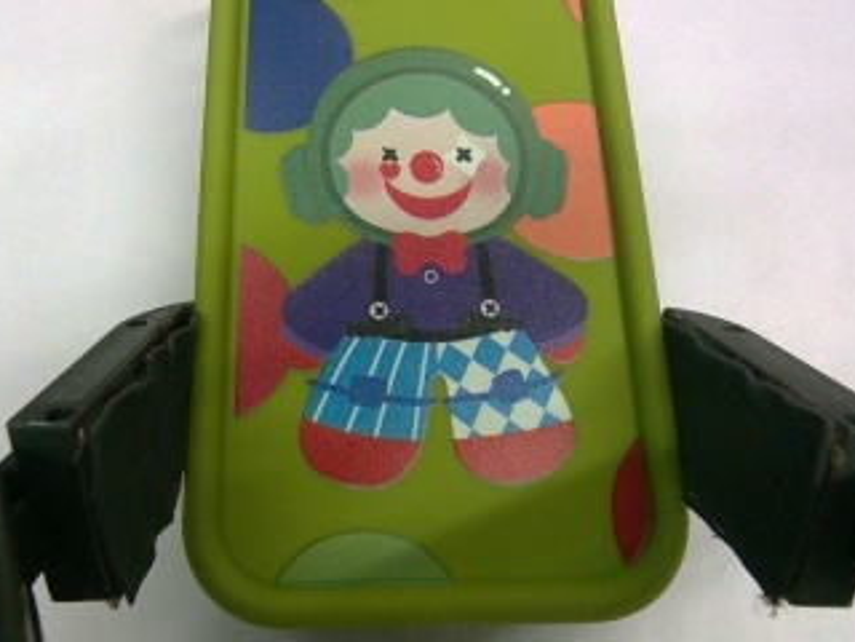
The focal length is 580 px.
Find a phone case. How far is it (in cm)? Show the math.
Location: (431, 469)
Edges: (199, 312), (658, 312)
Size in pixels = 658 - 199 = 459 px
Real size ≈ 6.8 cm
Depth = focal length × real size / size in pixels = 580 × 6.8 / 459 = 8.6 cm
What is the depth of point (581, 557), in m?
0.08
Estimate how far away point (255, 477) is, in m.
0.08
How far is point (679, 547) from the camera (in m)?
0.08
